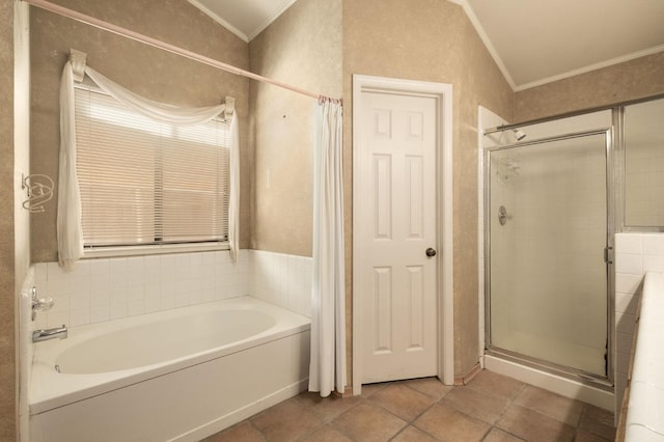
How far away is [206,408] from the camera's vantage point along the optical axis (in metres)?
1.66

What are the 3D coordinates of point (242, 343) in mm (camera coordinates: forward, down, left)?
(1805, 738, 538)

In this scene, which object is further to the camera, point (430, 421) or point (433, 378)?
point (433, 378)

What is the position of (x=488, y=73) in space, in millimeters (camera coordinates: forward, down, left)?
(2682, -1318, -1392)

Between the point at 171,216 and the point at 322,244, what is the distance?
1.41 meters

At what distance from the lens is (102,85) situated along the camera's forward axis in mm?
2094

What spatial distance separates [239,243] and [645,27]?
12.5ft

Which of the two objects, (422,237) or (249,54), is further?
(249,54)

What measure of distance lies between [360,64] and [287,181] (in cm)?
104

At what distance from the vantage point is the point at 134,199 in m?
2.33

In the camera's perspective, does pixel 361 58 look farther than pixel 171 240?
No

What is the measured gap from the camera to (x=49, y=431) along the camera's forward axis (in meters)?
1.23

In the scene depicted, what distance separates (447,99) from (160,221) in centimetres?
244

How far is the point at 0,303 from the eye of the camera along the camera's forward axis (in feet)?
3.25

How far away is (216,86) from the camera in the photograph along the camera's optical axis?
2.75 meters

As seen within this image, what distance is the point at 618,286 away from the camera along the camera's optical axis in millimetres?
1537

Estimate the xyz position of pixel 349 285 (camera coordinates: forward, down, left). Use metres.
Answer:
(2.07, 0.45, -0.12)

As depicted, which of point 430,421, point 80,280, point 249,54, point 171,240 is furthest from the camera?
point 249,54

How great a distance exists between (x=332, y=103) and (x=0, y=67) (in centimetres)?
152

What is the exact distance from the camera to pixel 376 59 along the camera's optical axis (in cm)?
208

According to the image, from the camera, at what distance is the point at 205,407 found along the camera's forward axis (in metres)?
1.66

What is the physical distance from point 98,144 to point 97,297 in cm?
109

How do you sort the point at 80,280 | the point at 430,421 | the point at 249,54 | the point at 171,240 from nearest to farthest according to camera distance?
1. the point at 430,421
2. the point at 80,280
3. the point at 171,240
4. the point at 249,54
